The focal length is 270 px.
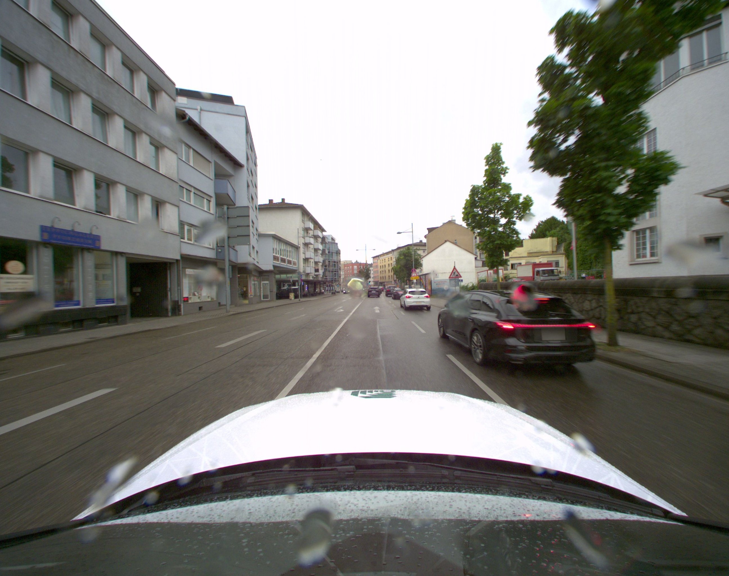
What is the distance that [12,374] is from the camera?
575 centimetres

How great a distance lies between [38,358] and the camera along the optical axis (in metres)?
7.40

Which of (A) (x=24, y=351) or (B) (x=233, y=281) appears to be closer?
(A) (x=24, y=351)

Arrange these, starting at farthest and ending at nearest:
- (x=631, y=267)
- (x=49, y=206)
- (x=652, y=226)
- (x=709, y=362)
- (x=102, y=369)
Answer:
1. (x=631, y=267)
2. (x=652, y=226)
3. (x=49, y=206)
4. (x=102, y=369)
5. (x=709, y=362)

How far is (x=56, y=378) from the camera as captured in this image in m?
5.24

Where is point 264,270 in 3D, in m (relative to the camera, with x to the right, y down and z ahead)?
(-13.84, -2.07, 35.79)

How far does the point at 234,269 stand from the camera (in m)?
25.5

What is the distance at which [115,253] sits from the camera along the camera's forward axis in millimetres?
13577

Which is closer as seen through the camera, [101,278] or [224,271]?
[101,278]

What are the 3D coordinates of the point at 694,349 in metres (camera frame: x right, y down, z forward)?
(6.84, 1.30, 5.74)

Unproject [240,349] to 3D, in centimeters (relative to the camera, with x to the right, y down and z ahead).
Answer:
(-326, 158, 689)

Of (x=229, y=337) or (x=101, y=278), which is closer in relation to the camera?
(x=229, y=337)

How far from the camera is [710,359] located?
4.95 metres

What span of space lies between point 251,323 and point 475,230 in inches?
435

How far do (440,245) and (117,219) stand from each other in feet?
165

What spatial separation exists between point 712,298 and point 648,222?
1461 cm

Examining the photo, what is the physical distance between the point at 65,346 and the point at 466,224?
51.6 feet

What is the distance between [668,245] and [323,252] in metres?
59.4

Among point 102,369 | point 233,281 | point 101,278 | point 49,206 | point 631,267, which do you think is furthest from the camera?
point 233,281

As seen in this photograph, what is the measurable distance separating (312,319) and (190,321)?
8.01 m

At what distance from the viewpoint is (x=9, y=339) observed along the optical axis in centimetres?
953

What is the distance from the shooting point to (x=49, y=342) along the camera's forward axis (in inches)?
377

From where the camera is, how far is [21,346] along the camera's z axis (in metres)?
8.85
